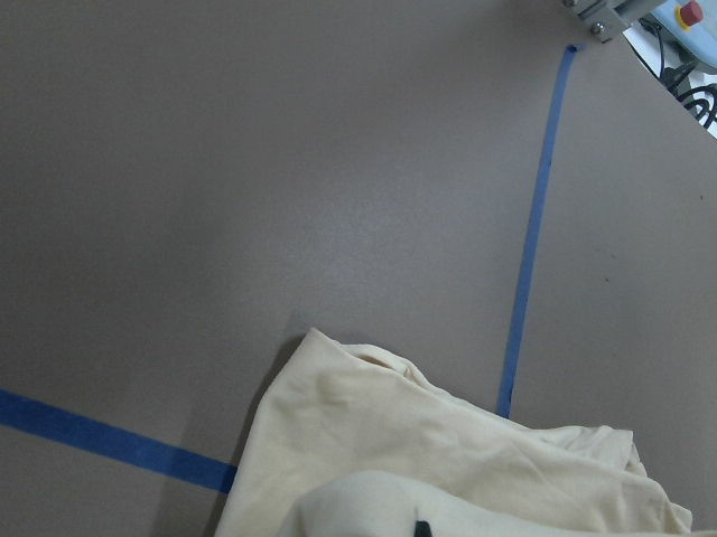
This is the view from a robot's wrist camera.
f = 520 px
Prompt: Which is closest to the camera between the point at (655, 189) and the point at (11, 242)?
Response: point at (11, 242)

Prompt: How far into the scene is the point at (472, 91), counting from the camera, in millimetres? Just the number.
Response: 316

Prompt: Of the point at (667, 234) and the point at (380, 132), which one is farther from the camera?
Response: point at (667, 234)

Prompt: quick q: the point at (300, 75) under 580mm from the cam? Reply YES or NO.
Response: YES

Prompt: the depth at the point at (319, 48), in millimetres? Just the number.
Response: 262

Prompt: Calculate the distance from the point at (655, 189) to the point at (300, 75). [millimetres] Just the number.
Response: 305

